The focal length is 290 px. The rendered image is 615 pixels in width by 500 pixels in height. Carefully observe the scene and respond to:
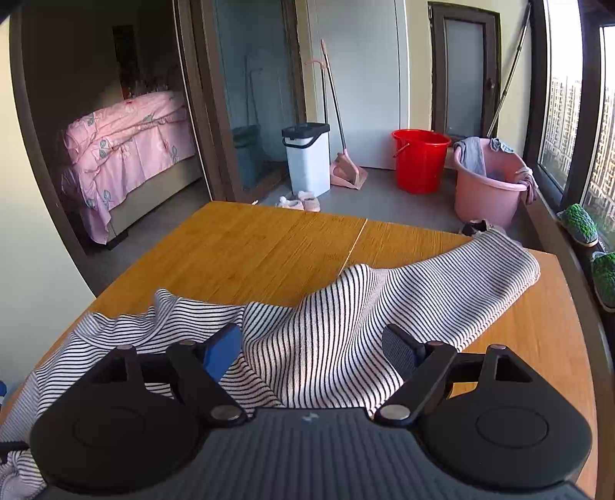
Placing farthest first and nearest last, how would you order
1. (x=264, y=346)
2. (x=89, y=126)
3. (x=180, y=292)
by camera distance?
(x=89, y=126)
(x=180, y=292)
(x=264, y=346)

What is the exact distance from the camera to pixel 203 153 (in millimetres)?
1131

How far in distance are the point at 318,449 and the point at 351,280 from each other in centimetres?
17.6

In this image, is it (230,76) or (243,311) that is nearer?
(243,311)

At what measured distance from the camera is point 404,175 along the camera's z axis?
1.516 metres

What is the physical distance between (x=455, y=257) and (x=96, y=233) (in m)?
1.550

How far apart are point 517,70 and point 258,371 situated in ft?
6.289

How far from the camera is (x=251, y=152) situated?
1.538 metres

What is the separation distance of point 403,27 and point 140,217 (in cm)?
194.7

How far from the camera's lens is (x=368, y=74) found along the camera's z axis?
4.766ft

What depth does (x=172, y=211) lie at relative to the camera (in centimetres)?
155.4

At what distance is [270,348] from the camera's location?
0.618 ft

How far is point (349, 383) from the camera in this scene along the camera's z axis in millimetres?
172

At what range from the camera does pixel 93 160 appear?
39.02 inches

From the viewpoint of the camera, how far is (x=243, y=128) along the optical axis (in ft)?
4.992

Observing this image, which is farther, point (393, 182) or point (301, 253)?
point (393, 182)

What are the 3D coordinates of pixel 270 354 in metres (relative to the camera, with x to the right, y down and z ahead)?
(-0.028, 0.063, 0.187)

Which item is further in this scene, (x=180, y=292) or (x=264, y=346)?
(x=180, y=292)

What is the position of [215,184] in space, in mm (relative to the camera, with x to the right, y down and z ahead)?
(-445, -352, 1237)

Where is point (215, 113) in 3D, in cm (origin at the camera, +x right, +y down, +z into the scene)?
(-40.7, -62.4, 105.0)

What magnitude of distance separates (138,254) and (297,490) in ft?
4.871

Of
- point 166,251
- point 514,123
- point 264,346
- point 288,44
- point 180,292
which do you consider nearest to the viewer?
point 264,346

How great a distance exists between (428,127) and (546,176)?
2.617ft
